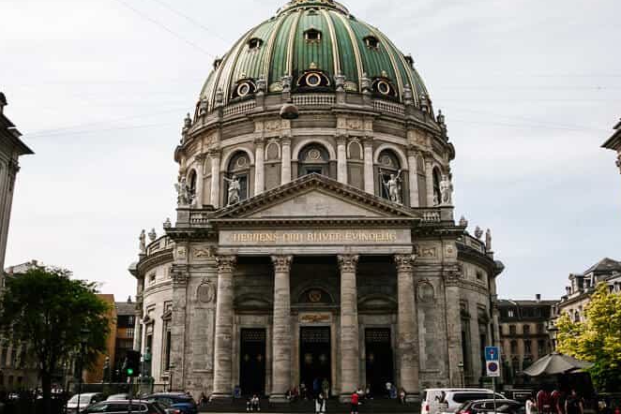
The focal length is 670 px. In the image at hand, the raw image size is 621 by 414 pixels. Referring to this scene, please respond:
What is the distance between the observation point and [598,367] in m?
29.6

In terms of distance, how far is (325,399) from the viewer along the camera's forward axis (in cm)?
4319

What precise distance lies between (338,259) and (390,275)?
5362 mm

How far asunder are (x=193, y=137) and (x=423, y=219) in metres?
26.2

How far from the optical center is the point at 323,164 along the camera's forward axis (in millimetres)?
58464

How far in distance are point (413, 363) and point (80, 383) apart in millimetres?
21344

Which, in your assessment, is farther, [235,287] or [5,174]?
[235,287]

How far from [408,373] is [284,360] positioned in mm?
8055

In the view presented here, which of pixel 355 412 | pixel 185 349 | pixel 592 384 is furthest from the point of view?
pixel 185 349

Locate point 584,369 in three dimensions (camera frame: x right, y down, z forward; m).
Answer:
(11.26, 6.67, 27.92)

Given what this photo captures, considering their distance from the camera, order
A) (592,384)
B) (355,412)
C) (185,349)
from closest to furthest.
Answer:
(592,384)
(355,412)
(185,349)

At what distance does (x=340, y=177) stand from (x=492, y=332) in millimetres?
21321

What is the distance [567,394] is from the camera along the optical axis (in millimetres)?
23066

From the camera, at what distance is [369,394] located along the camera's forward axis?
45.7m

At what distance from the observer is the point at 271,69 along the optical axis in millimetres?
62689

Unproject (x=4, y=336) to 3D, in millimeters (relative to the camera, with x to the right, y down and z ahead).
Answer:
(-18035, 7638, 39523)

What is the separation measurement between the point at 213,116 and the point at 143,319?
19.9m

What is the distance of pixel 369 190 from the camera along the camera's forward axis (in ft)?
185

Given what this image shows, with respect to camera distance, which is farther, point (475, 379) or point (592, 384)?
point (475, 379)

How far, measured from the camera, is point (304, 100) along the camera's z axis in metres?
59.4

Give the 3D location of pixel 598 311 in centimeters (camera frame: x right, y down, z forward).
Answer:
(1297, 471, 3061)

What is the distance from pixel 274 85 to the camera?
202 feet

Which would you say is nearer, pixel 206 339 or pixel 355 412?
pixel 355 412
